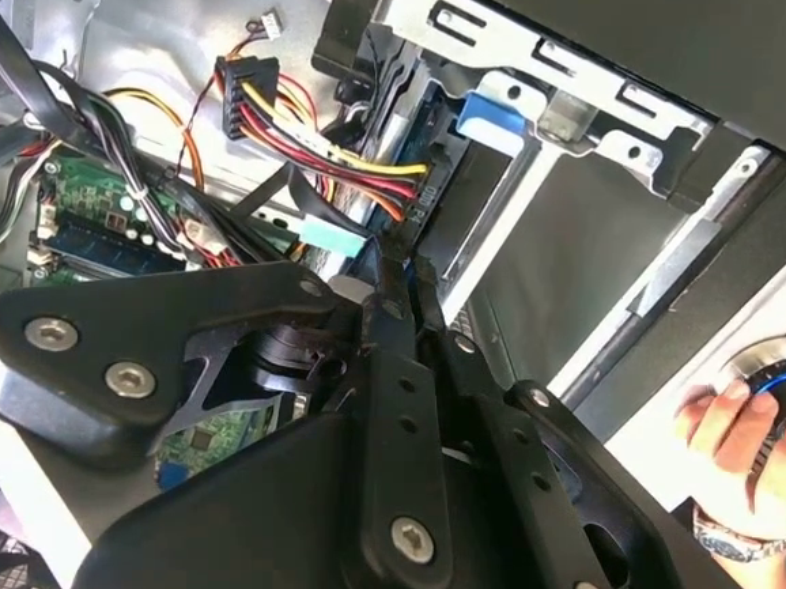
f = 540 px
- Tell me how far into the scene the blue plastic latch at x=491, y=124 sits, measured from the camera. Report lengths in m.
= 0.13
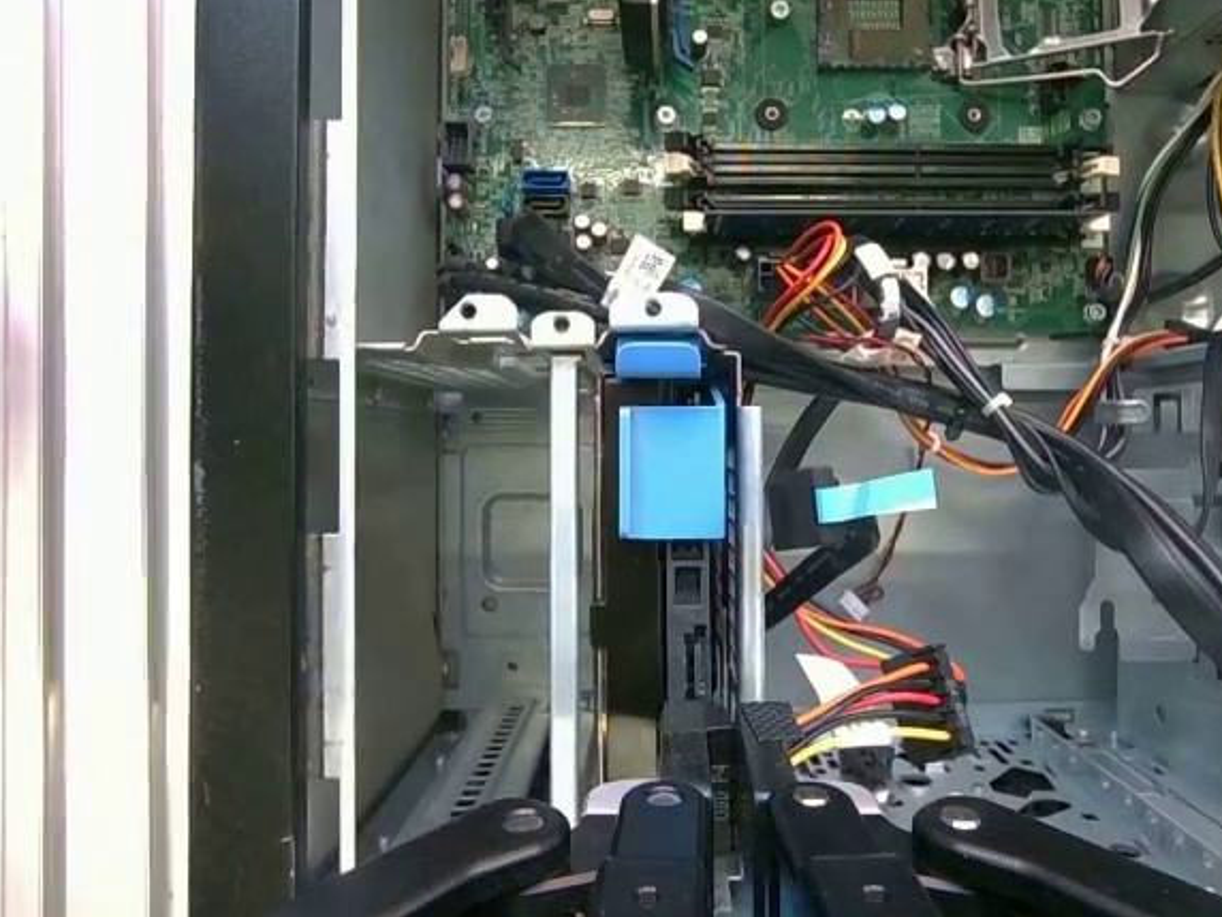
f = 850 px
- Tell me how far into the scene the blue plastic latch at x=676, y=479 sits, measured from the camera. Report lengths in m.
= 0.17
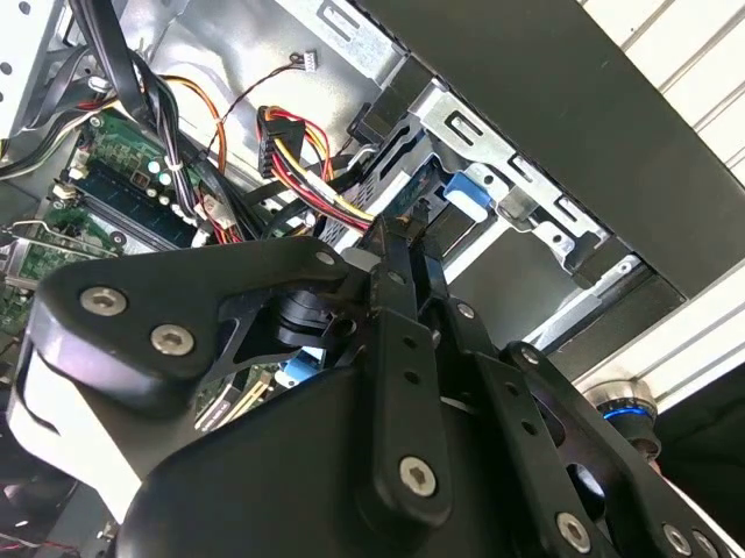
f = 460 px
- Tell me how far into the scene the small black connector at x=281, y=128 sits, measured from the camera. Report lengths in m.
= 0.17
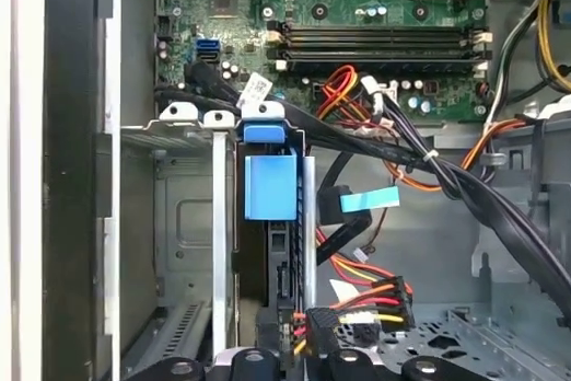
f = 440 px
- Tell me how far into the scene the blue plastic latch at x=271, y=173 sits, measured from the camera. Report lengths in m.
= 0.18
